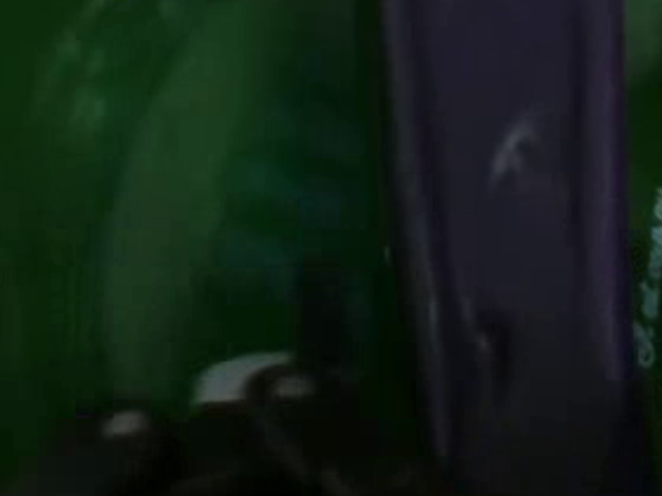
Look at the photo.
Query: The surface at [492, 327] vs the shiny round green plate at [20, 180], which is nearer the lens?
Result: surface at [492, 327]
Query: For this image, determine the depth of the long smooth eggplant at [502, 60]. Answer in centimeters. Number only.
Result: 18
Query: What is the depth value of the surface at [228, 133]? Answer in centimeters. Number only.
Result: 23
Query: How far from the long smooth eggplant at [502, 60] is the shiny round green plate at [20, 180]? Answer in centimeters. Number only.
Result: 8
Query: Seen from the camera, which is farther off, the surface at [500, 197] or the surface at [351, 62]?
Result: surface at [351, 62]
